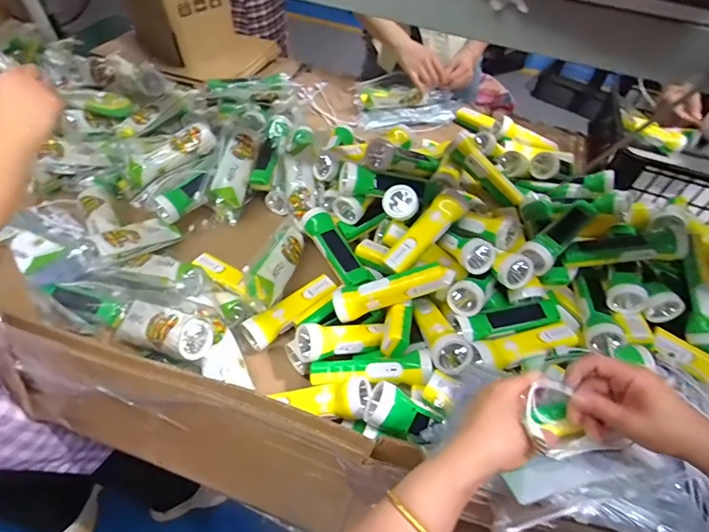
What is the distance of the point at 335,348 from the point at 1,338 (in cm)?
41.7

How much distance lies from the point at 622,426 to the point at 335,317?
0.381m

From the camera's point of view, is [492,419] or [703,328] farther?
[703,328]

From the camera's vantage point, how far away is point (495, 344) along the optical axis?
1.957 feet

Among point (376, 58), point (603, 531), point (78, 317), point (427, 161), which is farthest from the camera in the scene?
point (376, 58)

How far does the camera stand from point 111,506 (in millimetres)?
1116

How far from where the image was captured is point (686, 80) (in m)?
0.314

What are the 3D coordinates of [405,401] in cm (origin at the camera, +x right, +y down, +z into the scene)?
(6.2, 16.5, 50.0)

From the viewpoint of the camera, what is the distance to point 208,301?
604 millimetres

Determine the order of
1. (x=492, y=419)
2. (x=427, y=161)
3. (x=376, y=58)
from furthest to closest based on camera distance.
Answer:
1. (x=376, y=58)
2. (x=427, y=161)
3. (x=492, y=419)

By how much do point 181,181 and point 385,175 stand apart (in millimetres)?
386

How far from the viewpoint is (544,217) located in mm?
700

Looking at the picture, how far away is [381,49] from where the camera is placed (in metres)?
1.060

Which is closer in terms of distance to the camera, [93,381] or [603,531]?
[603,531]

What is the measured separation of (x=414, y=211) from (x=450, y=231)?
0.257ft

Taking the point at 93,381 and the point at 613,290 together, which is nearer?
the point at 93,381

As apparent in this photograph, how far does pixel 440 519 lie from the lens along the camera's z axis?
1.077ft

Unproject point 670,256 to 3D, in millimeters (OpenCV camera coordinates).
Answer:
(492, -15, 640)

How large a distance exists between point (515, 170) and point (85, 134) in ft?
2.795

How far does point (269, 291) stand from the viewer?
634 mm

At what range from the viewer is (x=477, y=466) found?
341 millimetres

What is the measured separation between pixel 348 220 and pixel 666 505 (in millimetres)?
552

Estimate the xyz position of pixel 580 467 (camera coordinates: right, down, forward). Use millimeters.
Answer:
(228, 204, 415)
